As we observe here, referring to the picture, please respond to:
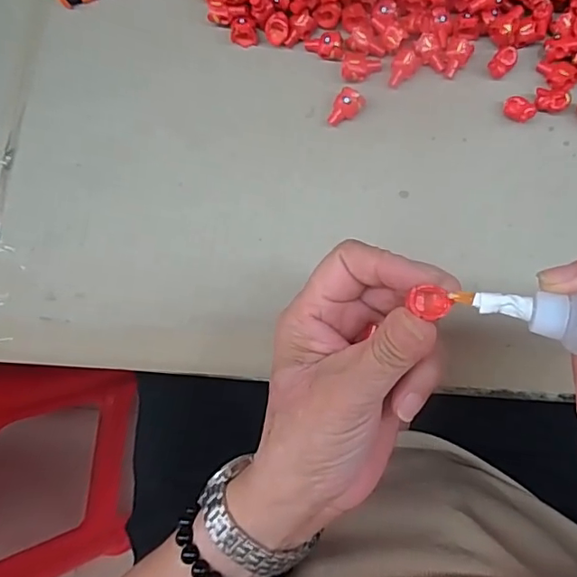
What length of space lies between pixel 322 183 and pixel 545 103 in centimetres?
15.0

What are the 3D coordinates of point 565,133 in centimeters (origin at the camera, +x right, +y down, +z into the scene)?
(17.6, -9.8, 29.2)

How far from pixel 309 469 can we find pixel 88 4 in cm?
33.2

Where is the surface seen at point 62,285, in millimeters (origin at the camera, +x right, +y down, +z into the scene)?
(-135, -4, 340)

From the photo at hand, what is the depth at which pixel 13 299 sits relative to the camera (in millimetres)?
349

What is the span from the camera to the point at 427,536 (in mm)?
296

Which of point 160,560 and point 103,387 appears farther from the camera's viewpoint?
point 103,387

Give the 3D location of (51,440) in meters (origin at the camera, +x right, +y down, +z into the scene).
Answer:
(-0.474, 0.304, 1.178)

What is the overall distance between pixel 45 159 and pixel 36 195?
24mm

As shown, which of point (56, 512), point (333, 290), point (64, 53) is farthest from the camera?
point (56, 512)

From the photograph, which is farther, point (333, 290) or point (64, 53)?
point (64, 53)

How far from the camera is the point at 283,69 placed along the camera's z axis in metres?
0.33

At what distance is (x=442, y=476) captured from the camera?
1.143 ft

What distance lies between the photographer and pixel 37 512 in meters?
1.17

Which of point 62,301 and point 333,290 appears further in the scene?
point 62,301

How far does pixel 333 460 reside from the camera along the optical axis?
217mm

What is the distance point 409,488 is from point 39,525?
1.08m

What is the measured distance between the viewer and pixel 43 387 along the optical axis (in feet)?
2.50

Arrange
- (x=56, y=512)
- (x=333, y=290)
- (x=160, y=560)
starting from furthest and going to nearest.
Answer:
(x=56, y=512)
(x=160, y=560)
(x=333, y=290)

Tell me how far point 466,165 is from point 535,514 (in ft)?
0.73

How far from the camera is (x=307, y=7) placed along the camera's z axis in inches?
12.44

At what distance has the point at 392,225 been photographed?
308 millimetres

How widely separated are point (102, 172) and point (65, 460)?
1.03m
